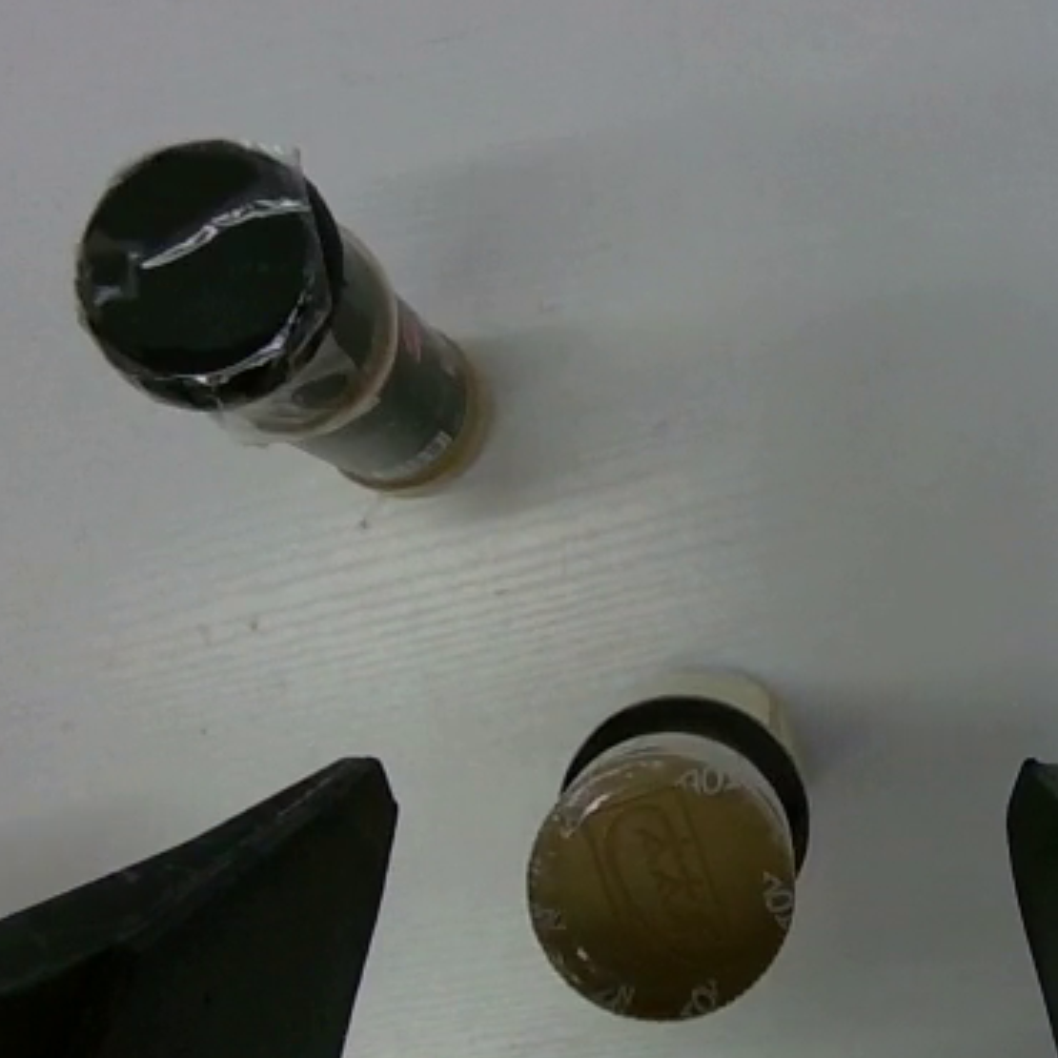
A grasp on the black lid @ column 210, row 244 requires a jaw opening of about 39 mm.
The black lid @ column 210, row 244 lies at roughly 166 mm from the camera.
